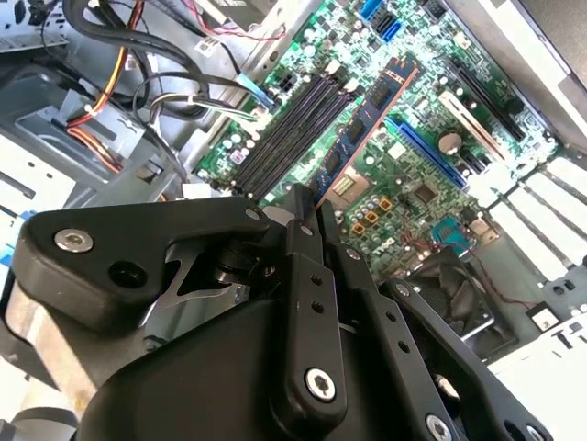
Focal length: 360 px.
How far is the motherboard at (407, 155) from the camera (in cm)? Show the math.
True size ≈ 24.4 cm
Endpoints: (280, 59), (486, 215)
Size in pixels = √((486 − 280)² + (215 − 59)²) = 258 px
Depth = focal length × true size / size in pixels = 360 × 24.4 / 258 = 34.0 cm
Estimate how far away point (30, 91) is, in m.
0.269
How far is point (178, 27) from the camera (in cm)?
29.6
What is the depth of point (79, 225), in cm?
7.4
